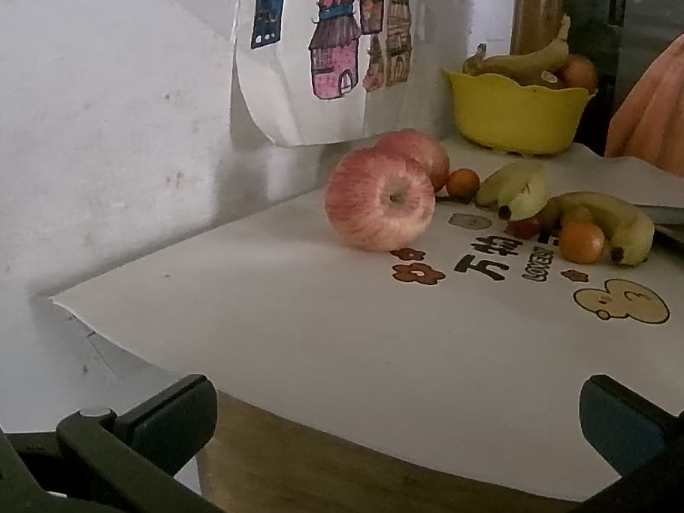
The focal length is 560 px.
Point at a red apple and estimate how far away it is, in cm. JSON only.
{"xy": [376, 192], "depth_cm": 32.4}
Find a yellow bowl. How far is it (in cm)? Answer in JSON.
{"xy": [502, 114], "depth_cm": 69.3}
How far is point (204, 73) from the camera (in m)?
0.329
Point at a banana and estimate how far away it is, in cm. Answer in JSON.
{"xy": [627, 226], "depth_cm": 37.9}
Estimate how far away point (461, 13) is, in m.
0.790
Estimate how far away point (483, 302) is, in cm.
30.1
